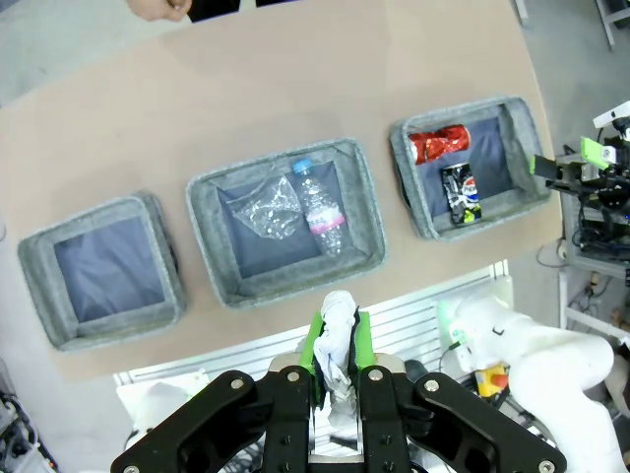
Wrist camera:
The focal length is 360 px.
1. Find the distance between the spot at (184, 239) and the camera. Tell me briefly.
The z-distance from the camera to the spot at (184, 239) is 59.9 centimetres.
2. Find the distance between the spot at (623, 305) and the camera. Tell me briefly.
The z-distance from the camera to the spot at (623, 305) is 196.7 centimetres.
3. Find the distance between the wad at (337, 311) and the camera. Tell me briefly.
The z-distance from the camera to the wad at (337, 311) is 14.8 centimetres.
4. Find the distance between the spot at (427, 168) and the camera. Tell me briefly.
The z-distance from the camera to the spot at (427, 168) is 63.9 centimetres.
